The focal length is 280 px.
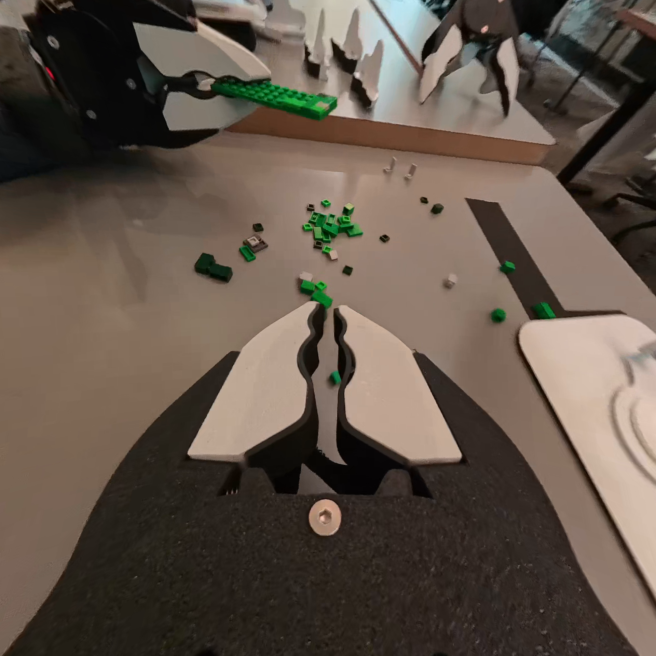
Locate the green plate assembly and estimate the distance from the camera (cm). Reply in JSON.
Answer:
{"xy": [275, 96], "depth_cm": 21.3}

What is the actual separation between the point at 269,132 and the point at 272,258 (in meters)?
0.210

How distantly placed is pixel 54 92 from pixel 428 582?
0.269 metres

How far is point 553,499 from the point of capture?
18.8cm

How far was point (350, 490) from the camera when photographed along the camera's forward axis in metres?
0.170

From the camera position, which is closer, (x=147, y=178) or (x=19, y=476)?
(x=19, y=476)

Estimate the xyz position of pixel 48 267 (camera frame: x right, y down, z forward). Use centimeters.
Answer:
(-21.3, -4.6, 21.0)

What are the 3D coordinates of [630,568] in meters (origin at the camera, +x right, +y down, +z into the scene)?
(0.192, 0.153, 0.175)

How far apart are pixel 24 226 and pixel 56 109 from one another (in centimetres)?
12.5

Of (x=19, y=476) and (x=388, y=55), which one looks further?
(x=388, y=55)

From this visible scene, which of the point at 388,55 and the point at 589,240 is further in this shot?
the point at 388,55

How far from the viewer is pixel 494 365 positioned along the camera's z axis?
0.235 m

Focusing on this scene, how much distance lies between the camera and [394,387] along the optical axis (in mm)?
82

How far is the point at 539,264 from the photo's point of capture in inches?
12.34

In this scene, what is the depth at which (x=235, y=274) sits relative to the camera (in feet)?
0.775

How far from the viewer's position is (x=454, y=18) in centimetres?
37.3

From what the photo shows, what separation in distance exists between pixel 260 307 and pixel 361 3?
2.824 ft

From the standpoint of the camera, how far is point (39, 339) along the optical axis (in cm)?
18.3
